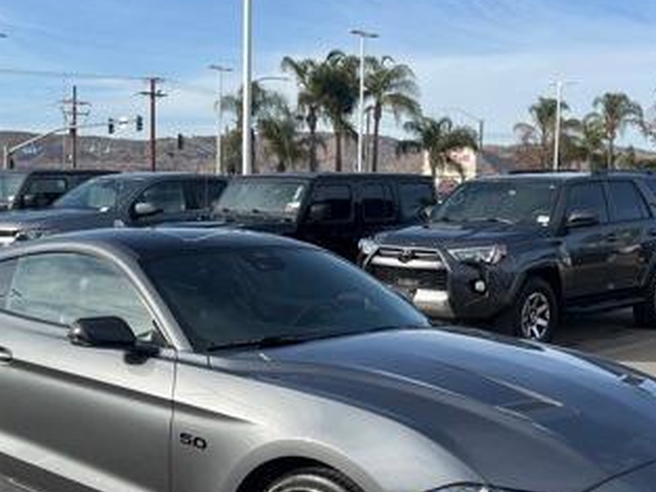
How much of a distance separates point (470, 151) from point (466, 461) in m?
59.4

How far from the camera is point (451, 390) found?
3.71 metres

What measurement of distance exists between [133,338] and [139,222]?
33.9 feet

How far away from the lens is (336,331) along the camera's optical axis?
4547mm

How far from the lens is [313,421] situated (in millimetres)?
3553

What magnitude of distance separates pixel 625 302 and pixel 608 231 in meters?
0.92

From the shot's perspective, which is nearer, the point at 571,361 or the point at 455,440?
the point at 455,440

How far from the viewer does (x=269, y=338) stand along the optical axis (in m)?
4.34

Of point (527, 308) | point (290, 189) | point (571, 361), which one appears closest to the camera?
point (571, 361)

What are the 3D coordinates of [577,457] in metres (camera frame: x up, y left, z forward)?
(-0.67, -0.79, 3.35)

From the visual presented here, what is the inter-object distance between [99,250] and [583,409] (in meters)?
2.26

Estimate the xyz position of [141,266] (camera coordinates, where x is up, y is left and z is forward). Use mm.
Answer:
(-91, 805, 4580)

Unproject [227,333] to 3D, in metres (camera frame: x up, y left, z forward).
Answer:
(-0.36, 0.41, 4.31)

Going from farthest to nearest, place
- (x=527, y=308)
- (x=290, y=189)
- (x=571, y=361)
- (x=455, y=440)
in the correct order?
(x=290, y=189) > (x=527, y=308) > (x=571, y=361) > (x=455, y=440)

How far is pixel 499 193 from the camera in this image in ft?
39.2

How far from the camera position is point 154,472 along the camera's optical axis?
4048 mm

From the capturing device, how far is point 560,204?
11367 mm

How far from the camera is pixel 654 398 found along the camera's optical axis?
4.04 meters

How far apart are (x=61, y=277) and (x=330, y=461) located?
200 centimetres

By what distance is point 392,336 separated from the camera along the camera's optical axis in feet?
14.9

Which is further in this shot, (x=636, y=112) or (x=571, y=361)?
(x=636, y=112)

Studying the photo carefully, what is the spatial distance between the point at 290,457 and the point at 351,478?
0.93 ft
